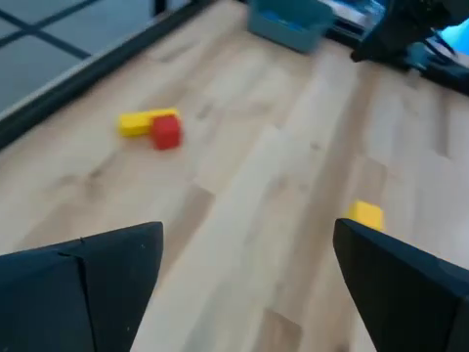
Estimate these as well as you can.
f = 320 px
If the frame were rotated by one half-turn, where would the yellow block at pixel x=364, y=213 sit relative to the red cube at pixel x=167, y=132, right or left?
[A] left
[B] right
A
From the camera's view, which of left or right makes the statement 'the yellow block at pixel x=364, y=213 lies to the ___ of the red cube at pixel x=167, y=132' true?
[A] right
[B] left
A
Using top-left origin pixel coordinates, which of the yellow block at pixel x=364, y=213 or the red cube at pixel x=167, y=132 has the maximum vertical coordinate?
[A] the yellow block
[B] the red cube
A
